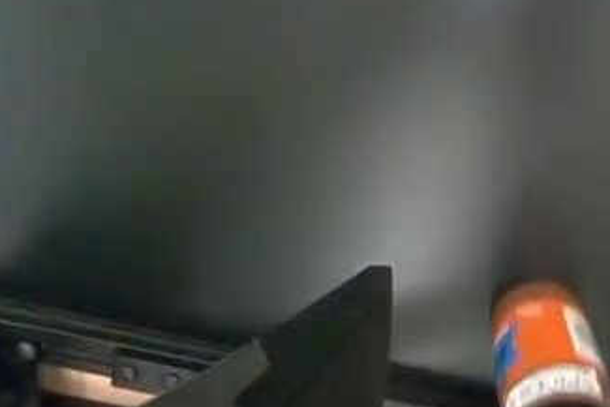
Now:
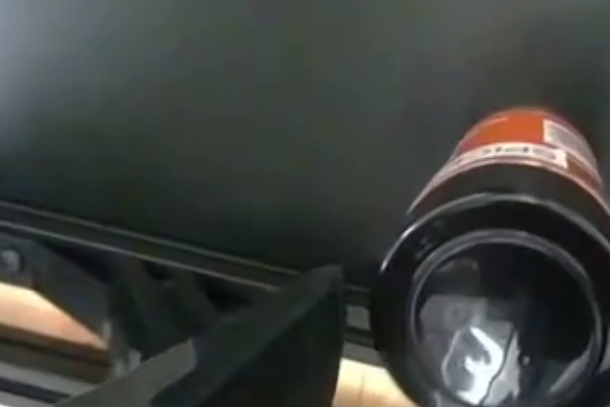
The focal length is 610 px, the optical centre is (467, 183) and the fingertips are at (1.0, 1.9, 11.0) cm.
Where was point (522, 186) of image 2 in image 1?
out of view
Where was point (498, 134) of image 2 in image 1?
[542, 346]
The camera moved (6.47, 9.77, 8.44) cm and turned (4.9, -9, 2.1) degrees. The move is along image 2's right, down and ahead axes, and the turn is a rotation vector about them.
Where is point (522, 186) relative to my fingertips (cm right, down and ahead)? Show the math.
Same point in image 1: out of view, so can't triangulate
Estimated depth: about 9.8 cm
Right of the camera = (x - centre x) * depth / focal length = (522 - 467) * 9.8 / 610 = 0.9 cm
Down from the camera = (y - centre y) * depth / focal length = (186 - 183) * 9.8 / 610 = 0.0 cm
Offset = (right, down, depth) - fingertips = (0.9, 0.0, 9.8) - (1.0, 1.9, 11.0) = (-0.1, -1.9, -1.2) cm
If I closed now, would that point be between the fingertips? no
